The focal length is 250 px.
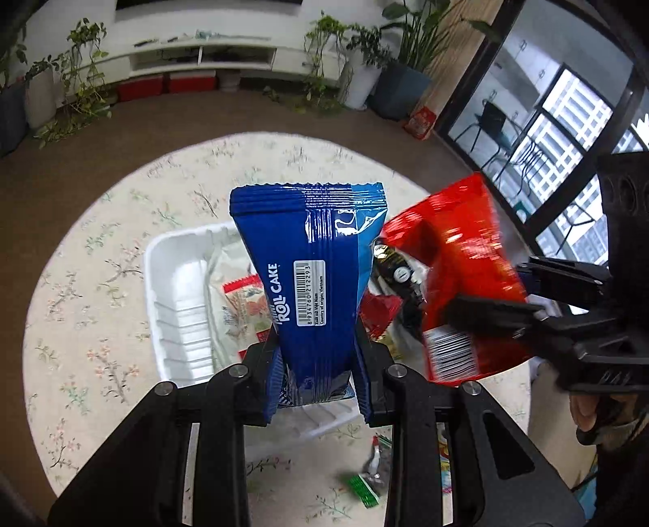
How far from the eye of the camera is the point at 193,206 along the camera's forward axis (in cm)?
28.3

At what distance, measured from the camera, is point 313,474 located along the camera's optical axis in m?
0.16

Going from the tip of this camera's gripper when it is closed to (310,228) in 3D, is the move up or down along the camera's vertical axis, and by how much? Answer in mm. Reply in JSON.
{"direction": "up", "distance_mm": 44}

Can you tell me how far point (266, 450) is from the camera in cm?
16.7

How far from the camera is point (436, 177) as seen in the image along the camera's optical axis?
1.61m

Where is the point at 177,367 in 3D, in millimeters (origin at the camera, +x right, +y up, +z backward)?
(-115, -88, -170)

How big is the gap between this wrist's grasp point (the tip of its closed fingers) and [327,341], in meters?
0.04

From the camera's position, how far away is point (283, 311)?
0.09 meters

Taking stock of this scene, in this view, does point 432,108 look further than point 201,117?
Yes

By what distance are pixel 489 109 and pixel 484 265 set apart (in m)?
2.88

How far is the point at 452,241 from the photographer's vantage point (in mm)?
133

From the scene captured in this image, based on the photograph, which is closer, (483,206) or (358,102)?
(483,206)

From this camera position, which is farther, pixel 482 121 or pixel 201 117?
pixel 482 121

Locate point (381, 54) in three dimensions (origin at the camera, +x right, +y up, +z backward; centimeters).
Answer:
(49.7, 159.6, -140.6)

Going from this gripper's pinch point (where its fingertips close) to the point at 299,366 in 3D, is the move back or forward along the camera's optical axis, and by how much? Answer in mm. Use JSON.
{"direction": "back", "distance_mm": 30}

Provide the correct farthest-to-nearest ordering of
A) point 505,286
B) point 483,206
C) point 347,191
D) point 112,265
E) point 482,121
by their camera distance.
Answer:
point 482,121 > point 112,265 > point 483,206 > point 505,286 > point 347,191

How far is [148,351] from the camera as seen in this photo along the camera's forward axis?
0.18 metres

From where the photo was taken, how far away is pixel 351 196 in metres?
0.07

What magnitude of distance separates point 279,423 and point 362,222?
0.19 m

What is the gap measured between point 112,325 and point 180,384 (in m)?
0.10

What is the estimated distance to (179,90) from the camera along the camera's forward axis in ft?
4.27

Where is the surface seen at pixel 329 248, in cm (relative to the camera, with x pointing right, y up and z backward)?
(0.4, 0.4, -7.5)

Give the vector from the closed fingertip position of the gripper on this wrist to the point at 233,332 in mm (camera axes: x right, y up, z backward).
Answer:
(-64, -21, -51)

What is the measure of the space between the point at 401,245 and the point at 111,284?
0.28 meters

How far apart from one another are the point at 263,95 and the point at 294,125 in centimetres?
49.8

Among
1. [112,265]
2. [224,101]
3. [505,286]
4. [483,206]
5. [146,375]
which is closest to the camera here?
[505,286]

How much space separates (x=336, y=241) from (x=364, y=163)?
42.1 cm
